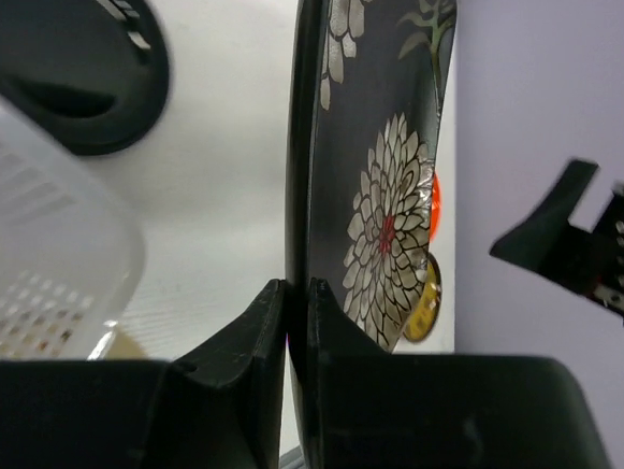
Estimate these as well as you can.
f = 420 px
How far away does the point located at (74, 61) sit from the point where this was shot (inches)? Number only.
11.6
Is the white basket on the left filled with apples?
No, there are no apples to be seen in the white basket.
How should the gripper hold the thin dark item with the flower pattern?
Pinch its edge gently and keep it steady.
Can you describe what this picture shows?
A black gripper holds a thin dark item with a pale flower pattern above a white surface, with a white slotted basket and a dark rounded object to the left.
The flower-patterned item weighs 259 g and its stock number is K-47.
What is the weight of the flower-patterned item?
259 g
